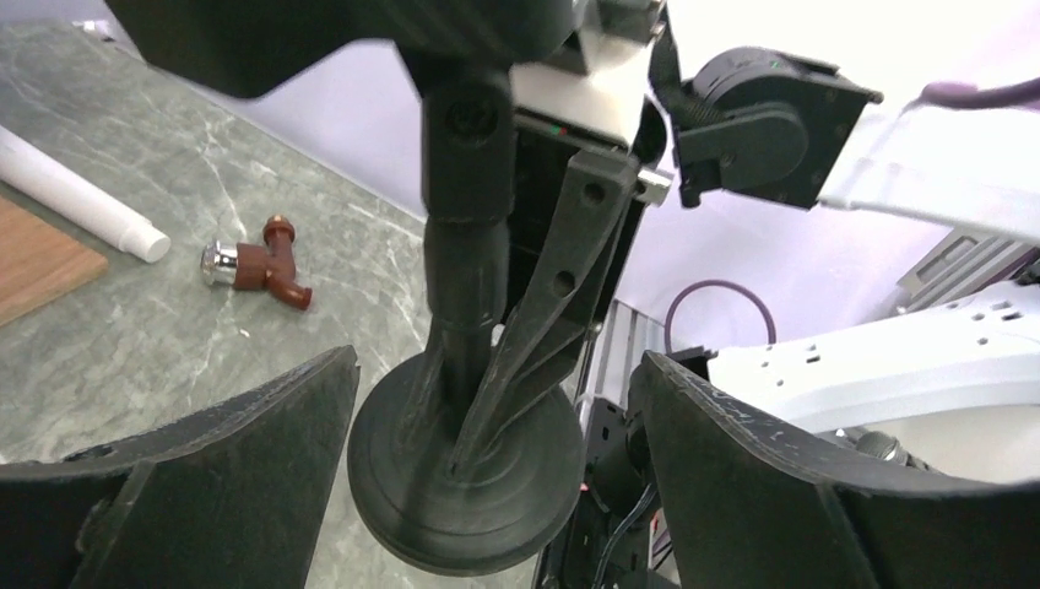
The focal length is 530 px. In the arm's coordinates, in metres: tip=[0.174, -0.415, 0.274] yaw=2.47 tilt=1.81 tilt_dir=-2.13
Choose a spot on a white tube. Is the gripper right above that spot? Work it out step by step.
White tube: at (55, 187)
Going straight down, the gripper lands at: (385, 546)
Error right in the image ≈ -0.289 m
Error up in the image ≈ 0.259 m
Image right, in the arm's axes = (cos(yaw), sin(yaw)) = (cos(2.47), sin(2.47)) = (-0.783, 0.622)
Image up, in the arm's axes = (-sin(yaw), cos(yaw)) = (-0.622, -0.783)
Move = error right × image right + error up × image up = -0.289 × (-0.783, 0.622) + 0.259 × (-0.622, -0.783) = (0.065, -0.383) m
New position = tip + move = (0.174, -0.415) + (0.065, -0.383) = (0.239, -0.798) m
Distance to move = √(0.065² + (-0.383)²) = 0.388 m
Lined up (within 0.02 m)? 0.388 ≥ 0.02, so no
